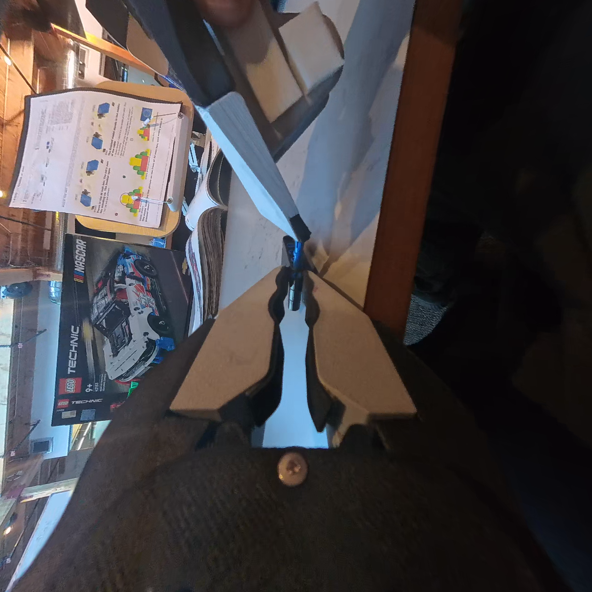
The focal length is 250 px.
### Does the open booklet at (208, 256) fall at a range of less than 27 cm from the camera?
no

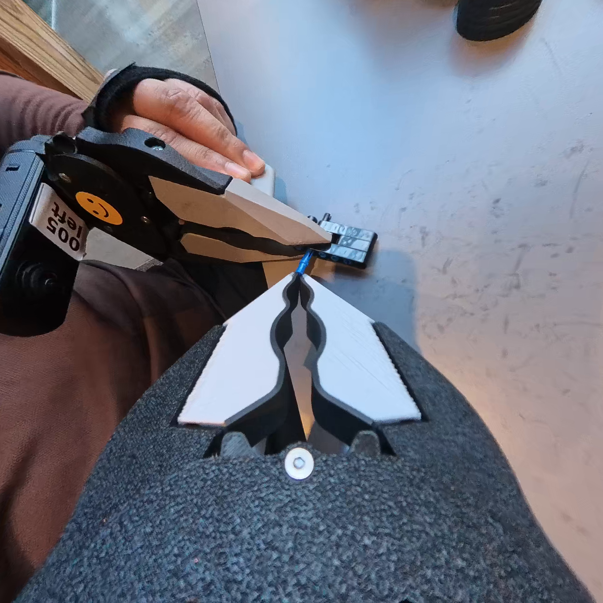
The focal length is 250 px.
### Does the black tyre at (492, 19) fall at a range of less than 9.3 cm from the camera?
no

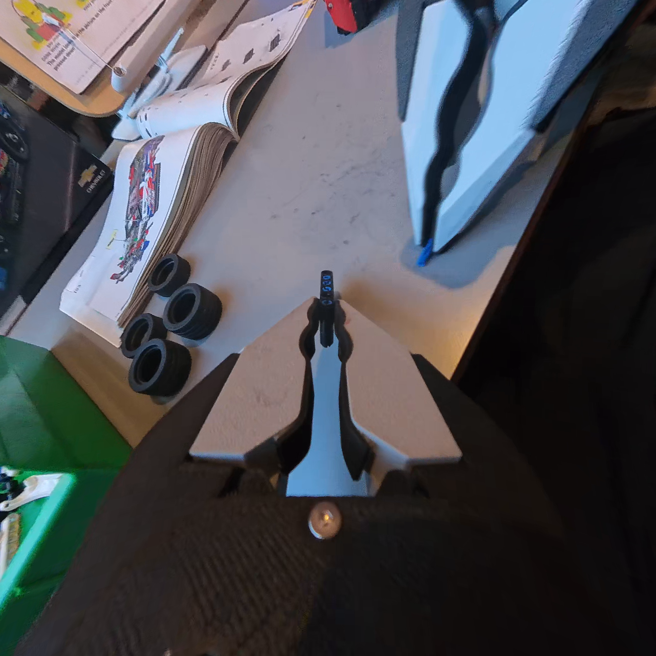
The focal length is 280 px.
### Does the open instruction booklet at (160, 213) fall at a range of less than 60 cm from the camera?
yes

